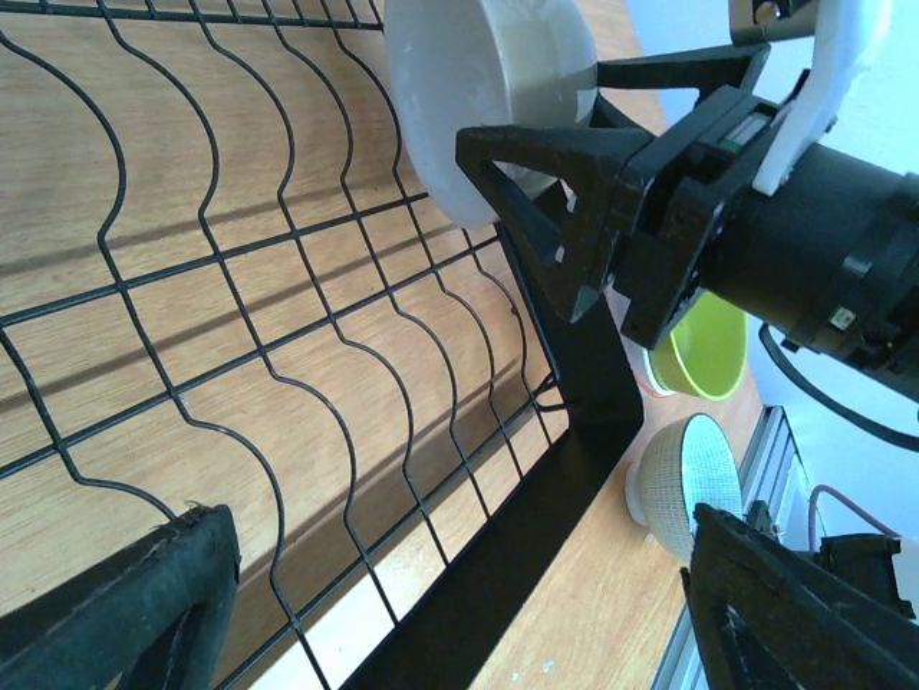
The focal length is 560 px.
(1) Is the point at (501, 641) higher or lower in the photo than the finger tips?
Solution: lower
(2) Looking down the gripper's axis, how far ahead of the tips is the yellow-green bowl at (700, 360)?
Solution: ~27.1 centimetres
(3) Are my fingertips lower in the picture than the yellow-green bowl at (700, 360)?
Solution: yes
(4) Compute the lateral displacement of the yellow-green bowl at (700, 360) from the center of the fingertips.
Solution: 16.3 centimetres right
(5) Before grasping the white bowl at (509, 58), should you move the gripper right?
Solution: yes
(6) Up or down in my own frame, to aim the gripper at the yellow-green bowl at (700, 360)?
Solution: down
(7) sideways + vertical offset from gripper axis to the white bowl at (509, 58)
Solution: 1.6 centimetres right / 7.5 centimetres up
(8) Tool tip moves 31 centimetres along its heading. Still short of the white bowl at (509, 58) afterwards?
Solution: no
